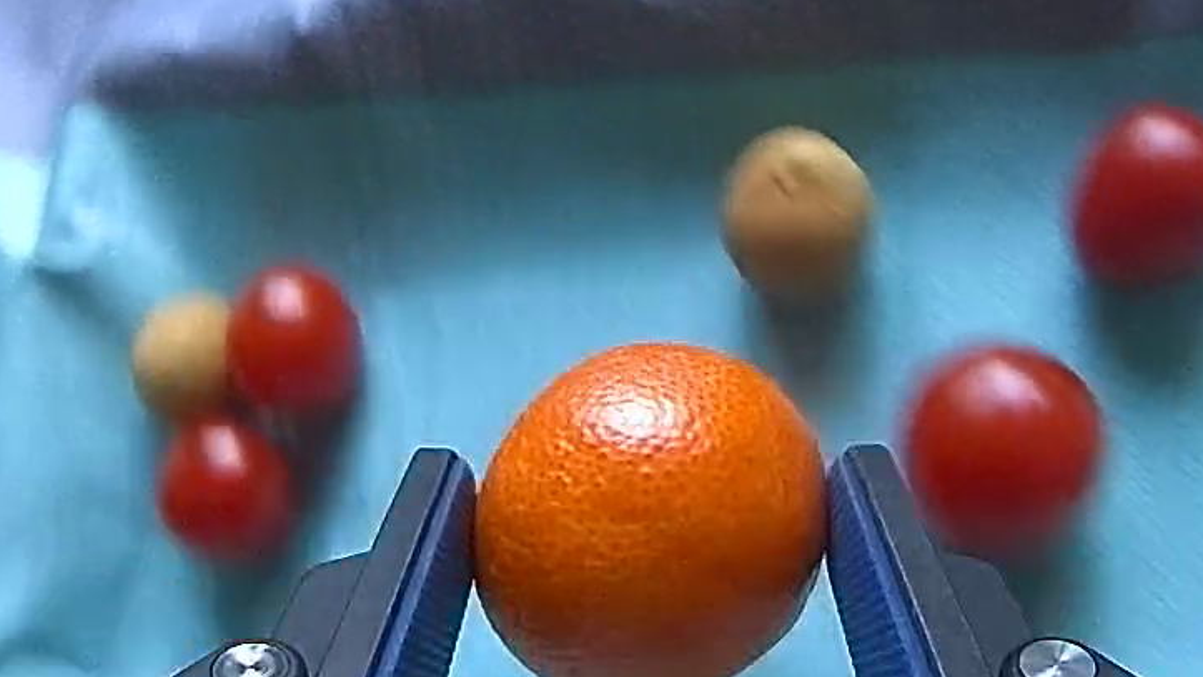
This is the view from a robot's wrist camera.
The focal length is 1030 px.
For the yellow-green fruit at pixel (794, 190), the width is 24 mm.
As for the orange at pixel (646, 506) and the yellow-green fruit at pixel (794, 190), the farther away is the yellow-green fruit.
